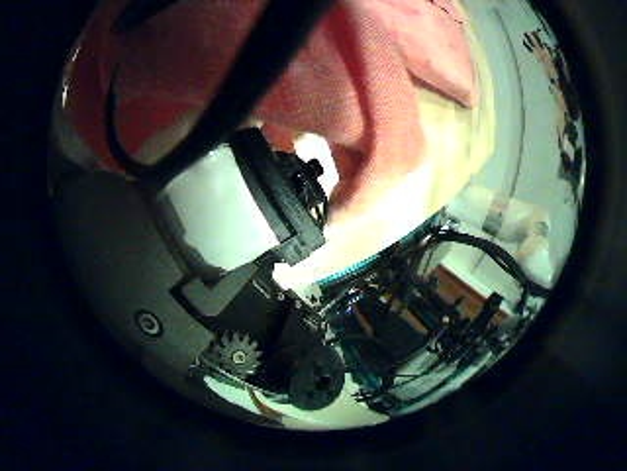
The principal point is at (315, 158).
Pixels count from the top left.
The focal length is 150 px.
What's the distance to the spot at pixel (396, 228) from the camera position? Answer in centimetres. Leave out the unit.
16.5
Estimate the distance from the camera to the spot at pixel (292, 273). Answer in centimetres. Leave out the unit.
12.7
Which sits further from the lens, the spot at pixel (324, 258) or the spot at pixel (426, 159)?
spot at pixel (426, 159)
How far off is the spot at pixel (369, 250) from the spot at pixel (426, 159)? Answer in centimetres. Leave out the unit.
13.0
